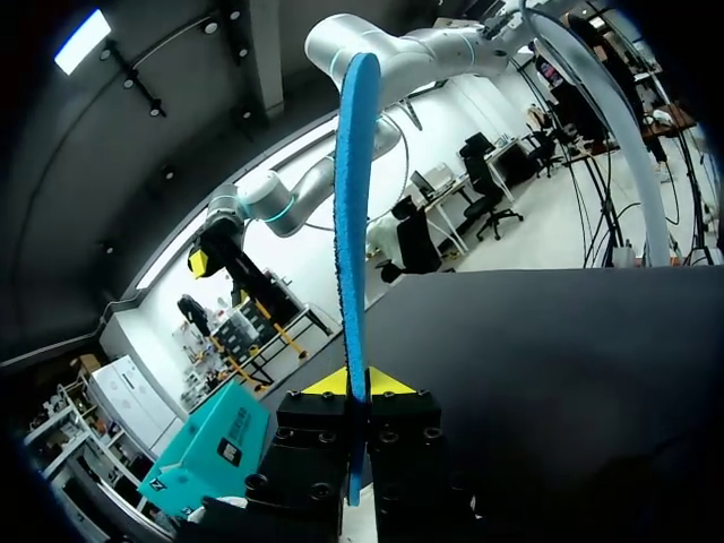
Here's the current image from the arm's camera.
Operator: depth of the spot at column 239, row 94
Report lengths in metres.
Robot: about 2.00 m
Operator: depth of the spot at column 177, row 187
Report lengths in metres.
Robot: about 2.39 m
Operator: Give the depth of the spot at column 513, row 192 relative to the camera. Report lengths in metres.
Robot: about 3.34 m
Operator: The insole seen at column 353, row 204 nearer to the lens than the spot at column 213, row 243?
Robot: yep
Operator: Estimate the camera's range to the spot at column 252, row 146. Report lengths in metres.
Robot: about 2.62 m
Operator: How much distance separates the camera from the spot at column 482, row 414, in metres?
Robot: about 0.22 m
